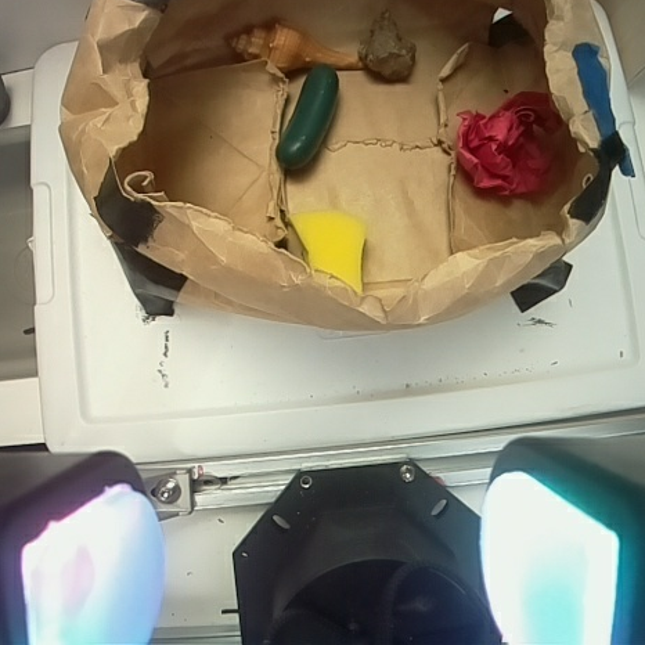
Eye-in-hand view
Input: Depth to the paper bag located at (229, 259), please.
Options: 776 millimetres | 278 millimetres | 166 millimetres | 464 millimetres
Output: 166 millimetres
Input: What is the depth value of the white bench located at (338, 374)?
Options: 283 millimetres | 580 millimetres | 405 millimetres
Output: 283 millimetres
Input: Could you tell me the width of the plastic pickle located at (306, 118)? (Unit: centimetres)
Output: 2.4 centimetres
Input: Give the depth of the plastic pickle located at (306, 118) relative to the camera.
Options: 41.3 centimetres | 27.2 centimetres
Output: 27.2 centimetres
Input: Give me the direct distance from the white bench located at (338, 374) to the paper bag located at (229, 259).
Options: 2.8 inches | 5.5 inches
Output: 5.5 inches
